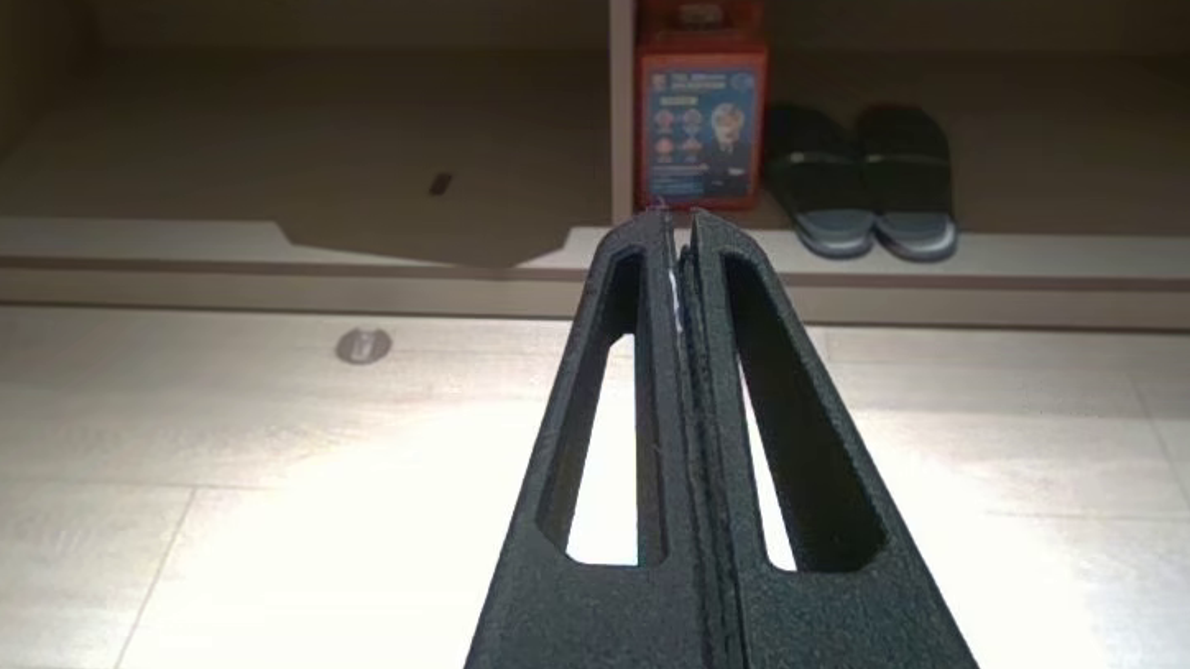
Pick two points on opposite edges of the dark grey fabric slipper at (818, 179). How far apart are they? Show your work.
Physical size: about 10.5 cm
Edge pixels: (774, 193), (861, 167)
Size in pixels = sqrt((861 - 774)^2 + (193 - 167)^2) = 91 px
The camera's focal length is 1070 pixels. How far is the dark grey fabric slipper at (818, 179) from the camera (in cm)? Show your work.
Distance = focal length * physical size / size in pixels = 1070 * 10.5 / 91 = 123.5 cm
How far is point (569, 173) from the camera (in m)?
1.265
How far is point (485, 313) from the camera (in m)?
1.177
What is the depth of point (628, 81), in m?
0.996
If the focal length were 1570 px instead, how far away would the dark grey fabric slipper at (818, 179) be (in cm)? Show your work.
Distance = focal length * physical size / size in pixels = 1570 * 10.5 / 91 = 181.2 cm
